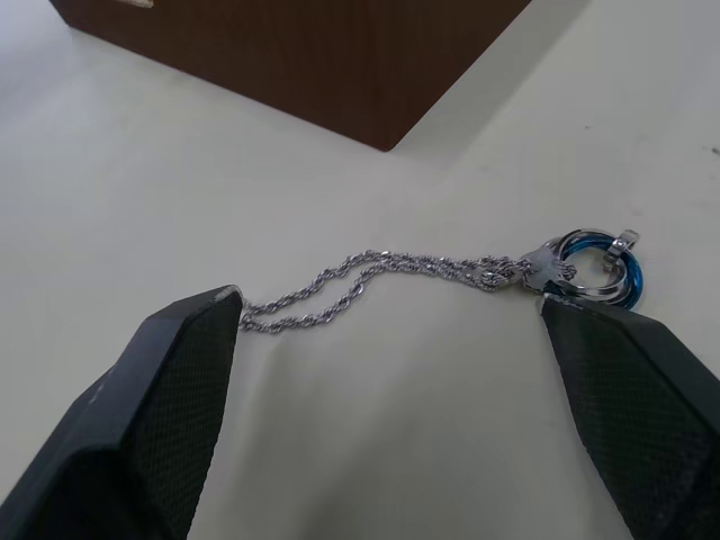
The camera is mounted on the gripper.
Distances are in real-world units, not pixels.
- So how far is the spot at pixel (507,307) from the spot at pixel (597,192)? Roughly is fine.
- 45 mm
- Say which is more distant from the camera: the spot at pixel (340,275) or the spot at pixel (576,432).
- the spot at pixel (340,275)
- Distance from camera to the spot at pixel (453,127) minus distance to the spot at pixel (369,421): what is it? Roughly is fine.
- 48 mm
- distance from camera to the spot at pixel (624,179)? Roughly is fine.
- 123 mm
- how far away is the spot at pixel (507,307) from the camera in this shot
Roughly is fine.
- 108 mm
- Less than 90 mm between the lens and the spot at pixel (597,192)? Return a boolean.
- false
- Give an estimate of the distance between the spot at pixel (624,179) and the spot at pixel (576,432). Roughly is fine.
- 74 mm
